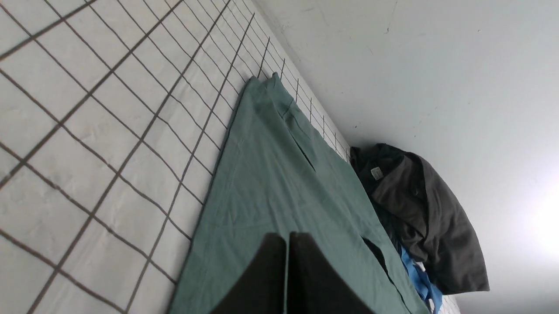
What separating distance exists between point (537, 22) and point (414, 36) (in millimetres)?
201

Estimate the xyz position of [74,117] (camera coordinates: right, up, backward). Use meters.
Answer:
(-0.138, 0.029, -0.263)

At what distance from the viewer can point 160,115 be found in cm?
34.2

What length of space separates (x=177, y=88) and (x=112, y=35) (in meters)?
0.073

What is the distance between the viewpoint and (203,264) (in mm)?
306

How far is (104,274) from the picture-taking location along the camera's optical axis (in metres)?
0.234

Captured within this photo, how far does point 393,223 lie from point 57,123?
2.236ft

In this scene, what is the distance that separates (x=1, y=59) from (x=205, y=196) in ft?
0.579

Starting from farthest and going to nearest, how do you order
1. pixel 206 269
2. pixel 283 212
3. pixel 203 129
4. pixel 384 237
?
pixel 384 237 > pixel 283 212 > pixel 203 129 > pixel 206 269

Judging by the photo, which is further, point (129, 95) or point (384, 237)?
point (384, 237)

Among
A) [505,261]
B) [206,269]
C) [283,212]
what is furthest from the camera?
[505,261]

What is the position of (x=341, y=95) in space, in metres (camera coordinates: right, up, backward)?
(0.123, 0.137, -0.809)

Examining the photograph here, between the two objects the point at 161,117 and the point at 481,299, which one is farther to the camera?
the point at 481,299

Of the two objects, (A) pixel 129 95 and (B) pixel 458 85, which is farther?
(B) pixel 458 85

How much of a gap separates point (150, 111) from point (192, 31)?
169 mm

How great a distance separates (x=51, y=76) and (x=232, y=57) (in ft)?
0.959

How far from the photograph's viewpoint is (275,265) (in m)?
0.093

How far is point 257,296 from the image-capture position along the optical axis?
80 millimetres

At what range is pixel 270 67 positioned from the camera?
640mm

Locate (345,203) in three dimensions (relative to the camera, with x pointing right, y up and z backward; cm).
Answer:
(10.5, -6.8, -65.0)

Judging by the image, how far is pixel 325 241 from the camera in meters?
0.519

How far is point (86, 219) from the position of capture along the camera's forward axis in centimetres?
23.9

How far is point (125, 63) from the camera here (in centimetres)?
33.1
